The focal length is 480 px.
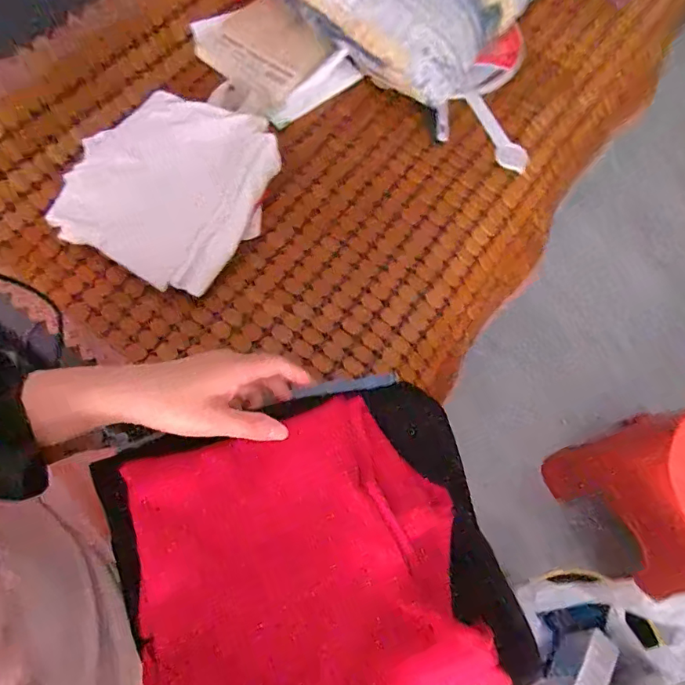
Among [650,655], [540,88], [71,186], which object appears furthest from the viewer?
[540,88]

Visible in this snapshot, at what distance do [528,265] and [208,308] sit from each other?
45.8cm

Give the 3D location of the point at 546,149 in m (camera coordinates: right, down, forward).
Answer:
(0.273, -0.256, 0.676)

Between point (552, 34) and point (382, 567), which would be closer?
point (382, 567)

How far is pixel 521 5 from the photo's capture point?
0.697 m

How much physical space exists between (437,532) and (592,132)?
2.118 ft

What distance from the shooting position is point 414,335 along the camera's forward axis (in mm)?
566

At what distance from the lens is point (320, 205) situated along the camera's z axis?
0.619 m

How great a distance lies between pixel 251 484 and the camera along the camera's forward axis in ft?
1.095

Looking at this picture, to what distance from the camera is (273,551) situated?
321 mm

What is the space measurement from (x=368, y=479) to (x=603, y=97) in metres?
0.693

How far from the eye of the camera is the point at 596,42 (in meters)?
0.751

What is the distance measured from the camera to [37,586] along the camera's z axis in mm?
299

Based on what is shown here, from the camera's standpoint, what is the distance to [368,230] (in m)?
0.608

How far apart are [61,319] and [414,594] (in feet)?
1.586

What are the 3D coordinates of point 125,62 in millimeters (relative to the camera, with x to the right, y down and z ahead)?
(-281, -358, 643)

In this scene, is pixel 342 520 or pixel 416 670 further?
pixel 342 520

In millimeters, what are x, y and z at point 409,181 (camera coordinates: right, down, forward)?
(85, -204, 638)

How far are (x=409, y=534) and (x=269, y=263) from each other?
14.40 inches

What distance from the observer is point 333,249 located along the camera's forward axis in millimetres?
594

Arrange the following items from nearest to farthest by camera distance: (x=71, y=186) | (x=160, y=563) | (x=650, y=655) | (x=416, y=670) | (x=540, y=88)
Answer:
1. (x=416, y=670)
2. (x=160, y=563)
3. (x=71, y=186)
4. (x=650, y=655)
5. (x=540, y=88)

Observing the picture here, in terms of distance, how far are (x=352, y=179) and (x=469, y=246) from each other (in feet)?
0.571

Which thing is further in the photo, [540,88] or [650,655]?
[540,88]
